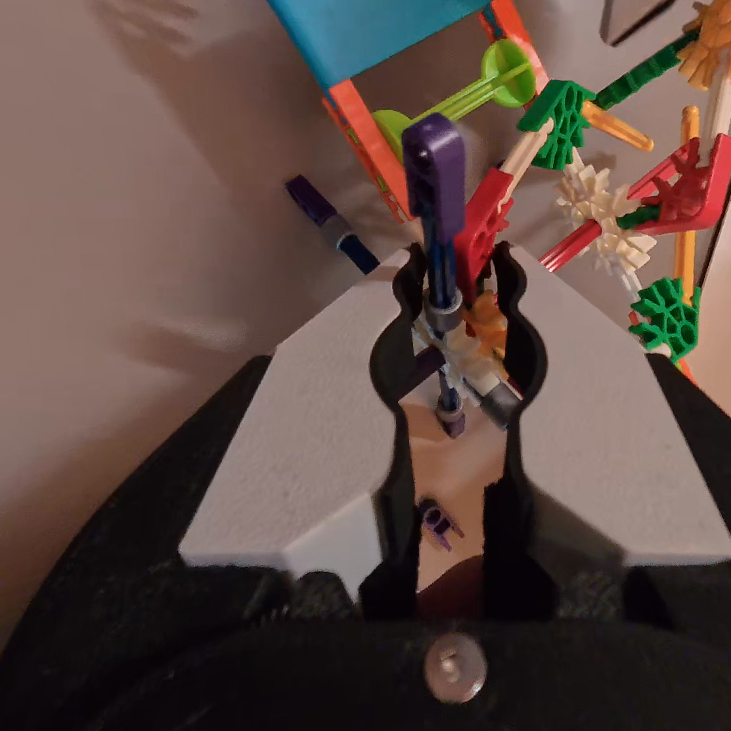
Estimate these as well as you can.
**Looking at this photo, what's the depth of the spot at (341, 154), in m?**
0.182

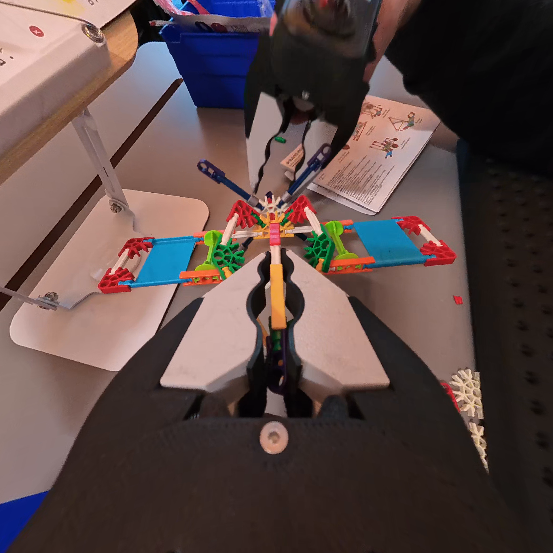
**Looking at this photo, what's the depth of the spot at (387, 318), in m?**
0.237

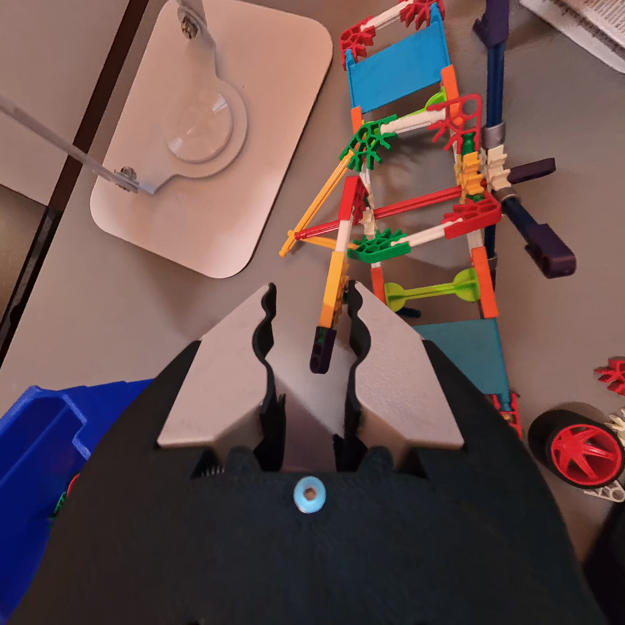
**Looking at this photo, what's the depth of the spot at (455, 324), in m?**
0.137

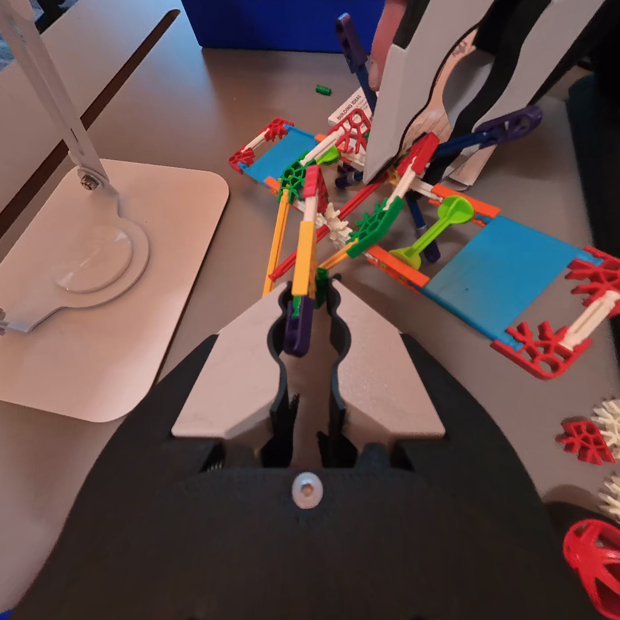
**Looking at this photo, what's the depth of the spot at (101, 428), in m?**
0.172

